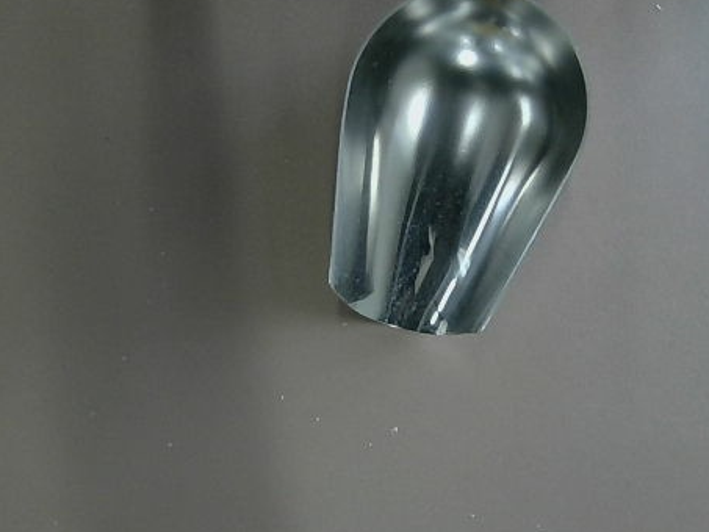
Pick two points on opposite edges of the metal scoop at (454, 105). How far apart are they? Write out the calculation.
True size: about 9.5 cm
Edge pixels: (347, 89), (584, 125)
Apparent size = sqrt((584 - 347)^2 + (125 - 89)^2) = 240 px
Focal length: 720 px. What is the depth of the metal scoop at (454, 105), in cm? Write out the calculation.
Depth = focal length * true size / apparent size = 720 * 9.5 / 240 = 28.5 cm
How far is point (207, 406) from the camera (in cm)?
32.5
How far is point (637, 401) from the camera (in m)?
0.337
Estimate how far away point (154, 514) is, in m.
0.325
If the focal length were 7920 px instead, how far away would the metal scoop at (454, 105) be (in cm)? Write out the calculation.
Depth = focal length * true size / apparent size = 7920 * 9.5 / 240 = 313.5 cm
